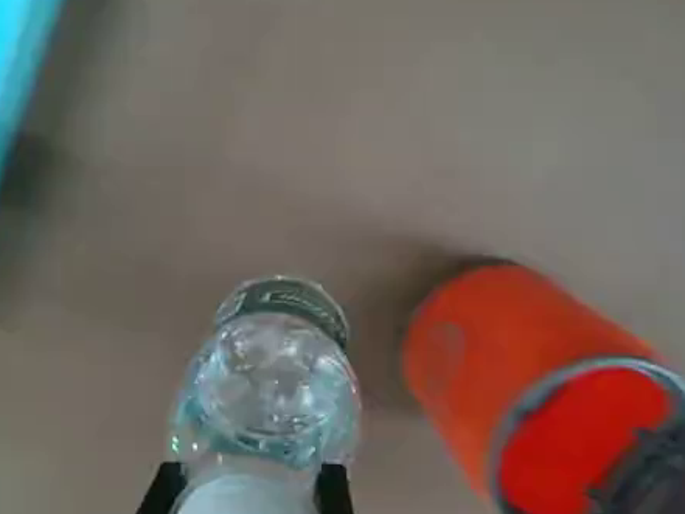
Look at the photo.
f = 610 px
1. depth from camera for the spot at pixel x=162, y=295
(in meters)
0.570 m
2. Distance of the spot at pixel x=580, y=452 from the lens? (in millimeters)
489 mm
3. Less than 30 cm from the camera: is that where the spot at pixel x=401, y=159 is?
No
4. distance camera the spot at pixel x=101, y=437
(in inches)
23.7 in
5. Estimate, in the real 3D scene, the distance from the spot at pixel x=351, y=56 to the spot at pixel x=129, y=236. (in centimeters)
25.7 cm
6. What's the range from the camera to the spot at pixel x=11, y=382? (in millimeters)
568 mm
